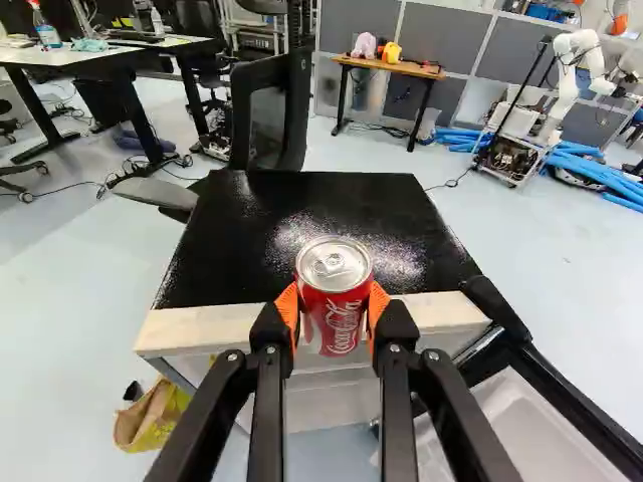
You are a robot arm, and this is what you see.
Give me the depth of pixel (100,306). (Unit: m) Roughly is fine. It's about 1.1 meters away.
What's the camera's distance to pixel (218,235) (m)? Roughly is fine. It's about 0.4 meters away.
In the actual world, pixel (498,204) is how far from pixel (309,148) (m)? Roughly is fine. About 1.9 meters, straight-line.
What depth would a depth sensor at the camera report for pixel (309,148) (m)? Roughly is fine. 2.5 meters.
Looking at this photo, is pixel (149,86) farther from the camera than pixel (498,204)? Yep
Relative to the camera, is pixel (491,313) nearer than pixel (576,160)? Yep
